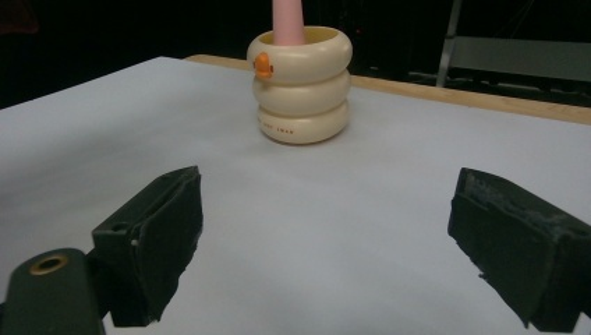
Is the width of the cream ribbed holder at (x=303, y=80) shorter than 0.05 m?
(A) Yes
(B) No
B
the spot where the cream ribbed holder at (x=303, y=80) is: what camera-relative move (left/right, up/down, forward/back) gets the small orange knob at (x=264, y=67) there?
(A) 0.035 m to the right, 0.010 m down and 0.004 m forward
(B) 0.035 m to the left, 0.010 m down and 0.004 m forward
A
